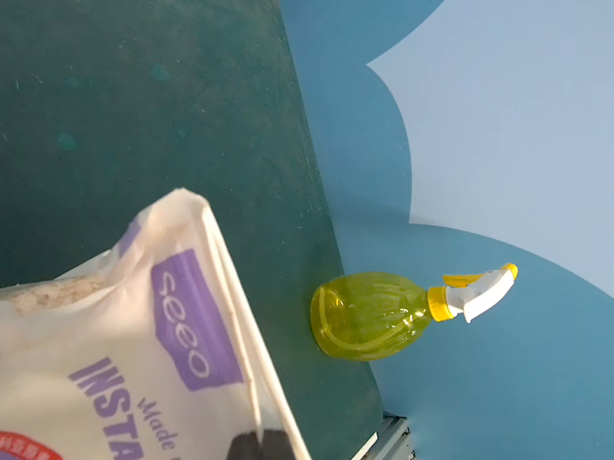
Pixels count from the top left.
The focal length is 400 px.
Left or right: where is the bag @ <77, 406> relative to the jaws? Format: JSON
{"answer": "left"}
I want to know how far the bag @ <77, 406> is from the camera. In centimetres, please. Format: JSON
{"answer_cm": 11.5}
